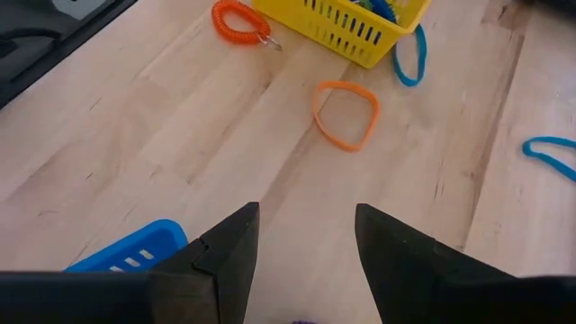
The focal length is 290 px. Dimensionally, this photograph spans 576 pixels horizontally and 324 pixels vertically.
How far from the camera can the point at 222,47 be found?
0.25 meters

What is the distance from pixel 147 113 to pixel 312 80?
135 mm

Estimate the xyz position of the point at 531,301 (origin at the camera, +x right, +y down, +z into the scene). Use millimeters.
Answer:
(33, 19, 39)

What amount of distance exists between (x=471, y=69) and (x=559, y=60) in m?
0.10

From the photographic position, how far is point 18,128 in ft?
0.67

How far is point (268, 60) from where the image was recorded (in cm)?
25.1

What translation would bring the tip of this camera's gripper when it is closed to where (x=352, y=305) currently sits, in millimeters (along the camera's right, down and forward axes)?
(31, 70, 71)

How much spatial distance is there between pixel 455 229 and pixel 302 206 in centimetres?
11.1

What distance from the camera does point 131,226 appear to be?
7.31 inches

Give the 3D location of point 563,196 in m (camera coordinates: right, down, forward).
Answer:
(0.219, 0.026, 0.227)

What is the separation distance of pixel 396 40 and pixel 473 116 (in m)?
0.10

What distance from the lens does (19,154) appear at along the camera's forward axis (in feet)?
0.65

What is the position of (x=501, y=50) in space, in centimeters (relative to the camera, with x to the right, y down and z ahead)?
(21.4, -11.2, 28.6)

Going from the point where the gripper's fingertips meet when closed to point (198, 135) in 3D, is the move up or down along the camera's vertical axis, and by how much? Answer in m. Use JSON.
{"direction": "up", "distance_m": 0.039}

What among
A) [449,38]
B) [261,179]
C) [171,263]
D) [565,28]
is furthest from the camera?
[565,28]

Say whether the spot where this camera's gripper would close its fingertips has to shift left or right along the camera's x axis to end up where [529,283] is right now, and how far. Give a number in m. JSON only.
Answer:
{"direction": "right", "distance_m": 0.023}

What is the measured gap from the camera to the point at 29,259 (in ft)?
0.57

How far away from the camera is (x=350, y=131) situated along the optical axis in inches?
9.08

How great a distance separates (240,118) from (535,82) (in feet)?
0.92

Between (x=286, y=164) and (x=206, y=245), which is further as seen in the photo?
(x=286, y=164)

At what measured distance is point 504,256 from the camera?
203mm

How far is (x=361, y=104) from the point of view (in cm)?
24.2

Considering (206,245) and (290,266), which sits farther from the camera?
(290,266)

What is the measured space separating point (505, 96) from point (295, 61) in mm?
194

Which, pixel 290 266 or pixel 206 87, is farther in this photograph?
pixel 206 87

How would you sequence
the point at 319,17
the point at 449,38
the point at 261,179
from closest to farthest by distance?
the point at 261,179 → the point at 319,17 → the point at 449,38

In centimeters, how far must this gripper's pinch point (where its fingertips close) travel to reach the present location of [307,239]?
9.1
